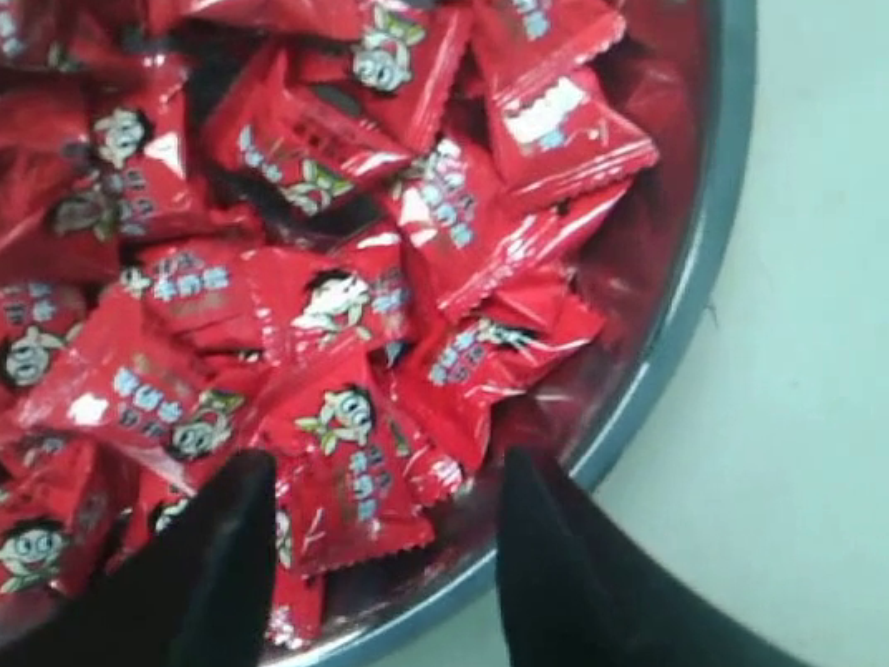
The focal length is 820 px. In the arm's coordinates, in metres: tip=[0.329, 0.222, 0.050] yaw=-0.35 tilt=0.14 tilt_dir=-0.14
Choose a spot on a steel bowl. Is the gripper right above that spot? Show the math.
Steel bowl: at (680, 75)
Going straight down, the gripper lands at: (362, 390)
Error right in the image ≈ 0.058 m
Error up in the image ≈ 0.058 m
Image right, in the arm's axes = (cos(yaw), sin(yaw)) = (cos(-0.35), sin(-0.35)) = (0.939, -0.343)
Image up, in the arm's axes = (-sin(yaw), cos(yaw)) = (0.343, 0.939)
Move = error right × image right + error up × image up = 0.058 × (0.939, -0.343) + 0.058 × (0.343, 0.939) = (0.074, 0.035) m
Target = tip + move = (0.329, 0.222) + (0.074, 0.035) = (0.403, 0.257) m
Length of the move = √(0.074² + 0.035²) = 0.082 m
Lined up (within 0.02 m)? 0.082 ≥ 0.02, so no
